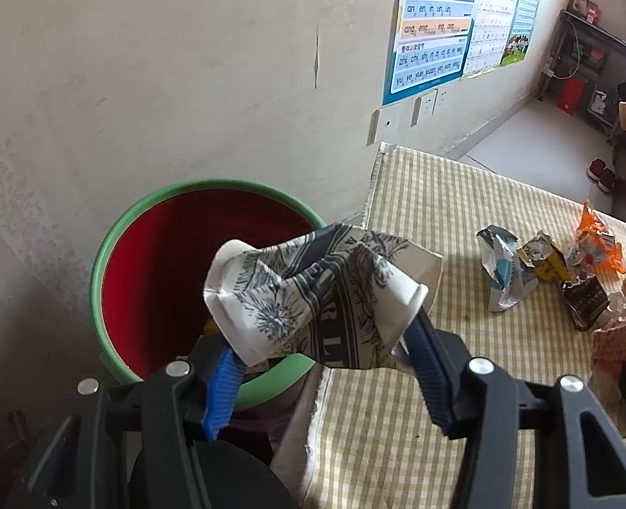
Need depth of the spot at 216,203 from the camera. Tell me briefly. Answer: It's 35.8 cm away.
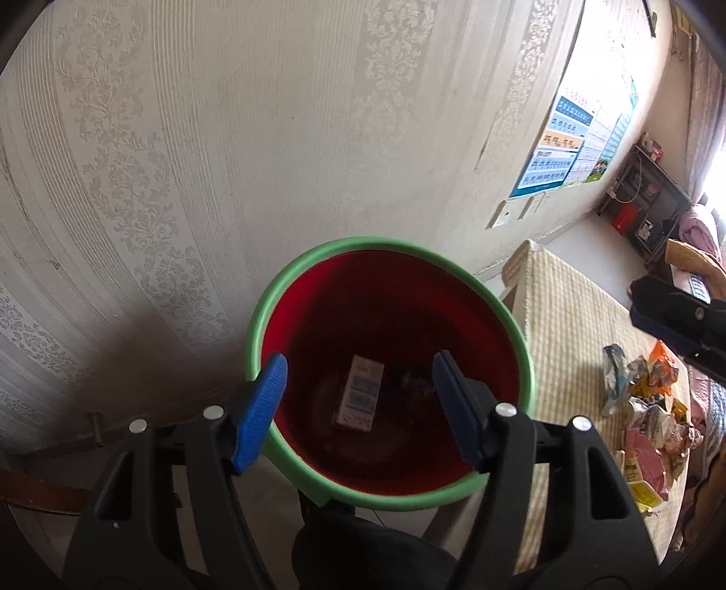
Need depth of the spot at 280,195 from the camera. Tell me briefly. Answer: It's 27.4 cm away.
